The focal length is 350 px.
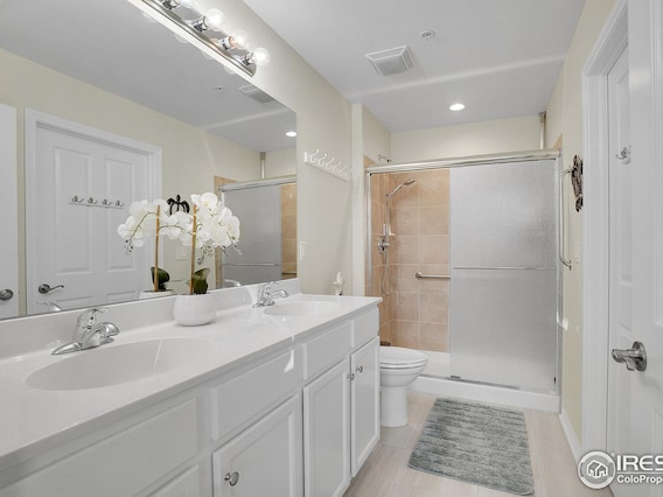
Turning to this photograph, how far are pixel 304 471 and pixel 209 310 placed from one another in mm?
678

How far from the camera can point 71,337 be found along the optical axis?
1112 mm

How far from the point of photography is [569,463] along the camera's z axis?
1.87 meters

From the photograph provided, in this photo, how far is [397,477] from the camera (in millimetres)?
1807

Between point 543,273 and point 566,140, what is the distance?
959 millimetres

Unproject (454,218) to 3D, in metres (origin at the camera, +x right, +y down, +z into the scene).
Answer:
(1.01, -0.24, 2.84)

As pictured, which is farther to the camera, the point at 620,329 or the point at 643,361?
the point at 620,329

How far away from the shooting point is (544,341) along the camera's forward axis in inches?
102

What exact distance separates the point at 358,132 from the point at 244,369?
2.48 m

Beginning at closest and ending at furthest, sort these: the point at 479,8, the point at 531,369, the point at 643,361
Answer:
the point at 643,361
the point at 479,8
the point at 531,369

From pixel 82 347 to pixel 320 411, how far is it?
827 mm

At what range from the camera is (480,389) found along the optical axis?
2710 mm

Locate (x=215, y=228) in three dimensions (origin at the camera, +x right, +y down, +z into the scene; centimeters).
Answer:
(-47, -8, 146)

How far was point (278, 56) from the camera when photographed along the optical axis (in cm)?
213

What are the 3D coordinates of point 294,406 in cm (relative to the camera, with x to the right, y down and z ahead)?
(-12, 54, 122)

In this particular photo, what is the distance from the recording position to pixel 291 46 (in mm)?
2222

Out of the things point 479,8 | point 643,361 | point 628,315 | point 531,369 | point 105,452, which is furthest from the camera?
point 531,369

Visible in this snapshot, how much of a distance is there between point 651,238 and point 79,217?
1.56 meters

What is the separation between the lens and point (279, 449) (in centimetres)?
113

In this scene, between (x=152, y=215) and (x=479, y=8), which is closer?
(x=152, y=215)

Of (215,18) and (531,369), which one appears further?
(531,369)

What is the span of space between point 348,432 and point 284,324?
0.66 metres

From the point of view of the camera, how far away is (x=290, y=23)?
2.01 m
